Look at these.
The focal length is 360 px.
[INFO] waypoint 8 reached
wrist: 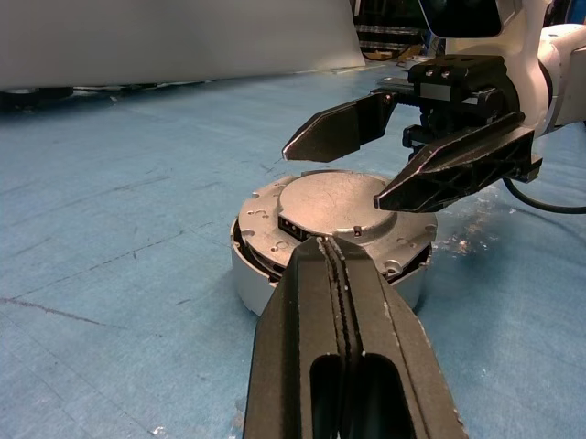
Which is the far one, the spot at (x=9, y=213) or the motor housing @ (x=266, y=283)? the spot at (x=9, y=213)
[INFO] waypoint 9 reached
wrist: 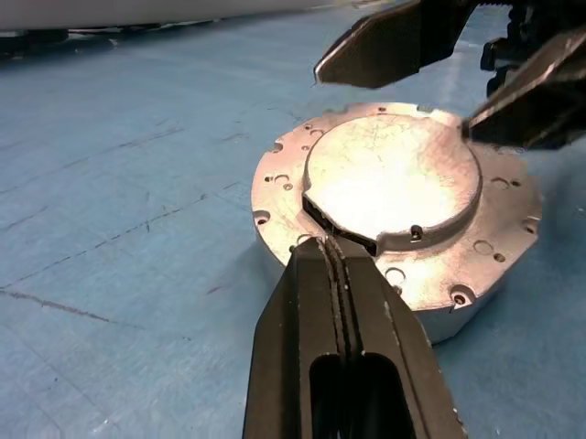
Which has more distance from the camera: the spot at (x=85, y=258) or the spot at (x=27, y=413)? the spot at (x=85, y=258)
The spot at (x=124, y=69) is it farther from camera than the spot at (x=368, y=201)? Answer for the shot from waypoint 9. yep
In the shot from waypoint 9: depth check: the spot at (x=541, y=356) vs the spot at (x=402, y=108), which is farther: the spot at (x=402, y=108)
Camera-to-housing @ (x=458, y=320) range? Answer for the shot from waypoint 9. 10.5cm
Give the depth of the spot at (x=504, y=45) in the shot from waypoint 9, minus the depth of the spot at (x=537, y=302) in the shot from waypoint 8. -3.9cm
